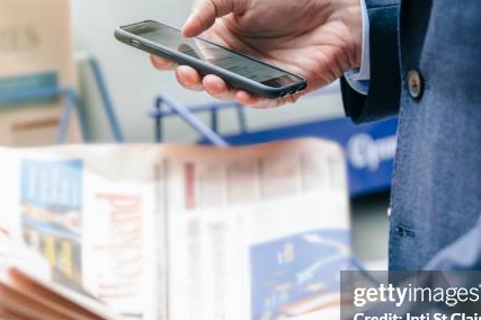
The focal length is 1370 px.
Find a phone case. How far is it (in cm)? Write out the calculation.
Location: (208, 68)
Opposite edges: (114, 34), (301, 90)
Size in pixels = √((301 - 114)² + (90 - 34)²) = 195 px
True size ≈ 13.5 cm
Depth = focal length · true size / size in pixels = 1370 · 13.5 / 195 = 94.8 cm
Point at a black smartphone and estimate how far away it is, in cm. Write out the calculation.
Location: (212, 60)
Opposite edges: (119, 28), (302, 89)
Size in pixels = √((302 - 119)² + (89 - 28)²) = 193 px
True size ≈ 13.5 cm
Depth = focal length · true size / size in pixels = 1370 · 13.5 / 193 = 95.8 cm
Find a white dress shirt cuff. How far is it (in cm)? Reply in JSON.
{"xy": [364, 67], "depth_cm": 104.3}
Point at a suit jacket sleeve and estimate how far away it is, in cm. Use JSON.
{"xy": [379, 50], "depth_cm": 102.7}
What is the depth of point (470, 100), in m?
0.837
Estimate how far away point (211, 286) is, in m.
0.886
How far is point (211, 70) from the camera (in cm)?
93.9
